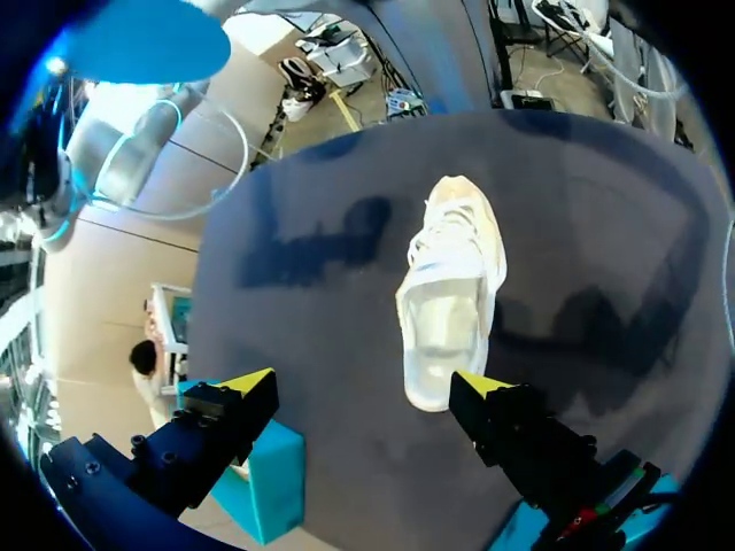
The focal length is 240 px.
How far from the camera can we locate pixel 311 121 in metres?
1.845

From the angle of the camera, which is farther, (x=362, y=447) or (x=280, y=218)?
(x=280, y=218)

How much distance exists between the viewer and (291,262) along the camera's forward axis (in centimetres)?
48.1

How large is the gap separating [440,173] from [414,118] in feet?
0.505

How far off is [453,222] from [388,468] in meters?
0.374

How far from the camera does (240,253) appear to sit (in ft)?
1.949

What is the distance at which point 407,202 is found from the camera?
0.371m

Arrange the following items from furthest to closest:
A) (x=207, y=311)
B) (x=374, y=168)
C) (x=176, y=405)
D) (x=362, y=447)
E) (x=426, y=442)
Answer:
(x=176, y=405) > (x=207, y=311) > (x=374, y=168) > (x=362, y=447) > (x=426, y=442)

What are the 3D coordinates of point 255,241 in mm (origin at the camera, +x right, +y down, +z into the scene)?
(-276, -100, 564)

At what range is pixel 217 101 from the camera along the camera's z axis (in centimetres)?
143.5

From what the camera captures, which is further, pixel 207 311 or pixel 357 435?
pixel 207 311

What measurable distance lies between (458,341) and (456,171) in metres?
0.274

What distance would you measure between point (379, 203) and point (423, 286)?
0.826 ft

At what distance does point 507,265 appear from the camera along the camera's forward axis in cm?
28.2

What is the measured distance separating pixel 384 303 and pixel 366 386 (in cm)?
13.3

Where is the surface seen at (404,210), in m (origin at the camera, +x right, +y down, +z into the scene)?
(0.063, -0.112, 0.371)

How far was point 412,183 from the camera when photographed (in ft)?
1.218

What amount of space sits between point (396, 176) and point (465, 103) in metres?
0.505

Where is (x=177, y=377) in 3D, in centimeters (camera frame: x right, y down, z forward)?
(-116.7, 59.6, 108.8)

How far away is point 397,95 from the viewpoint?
2.924 ft

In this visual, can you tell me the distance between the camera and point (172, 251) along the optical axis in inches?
62.82

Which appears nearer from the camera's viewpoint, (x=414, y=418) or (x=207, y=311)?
(x=414, y=418)

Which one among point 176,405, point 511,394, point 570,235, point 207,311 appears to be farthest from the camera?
point 176,405
